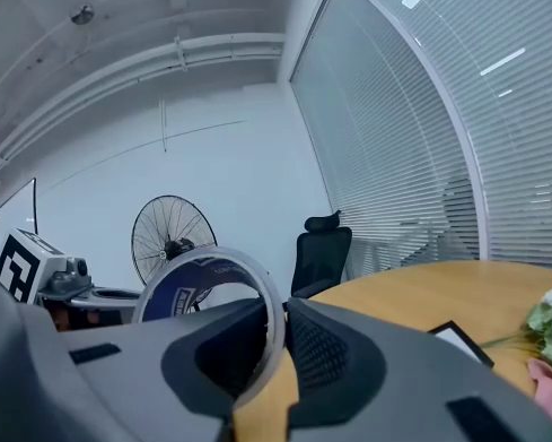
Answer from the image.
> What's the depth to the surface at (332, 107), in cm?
I'd say 99.8 cm.
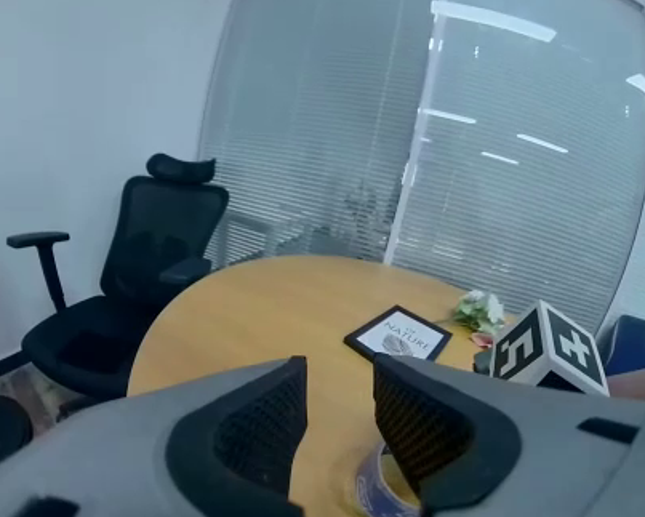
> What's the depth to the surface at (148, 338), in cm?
I'd say 33.8 cm.
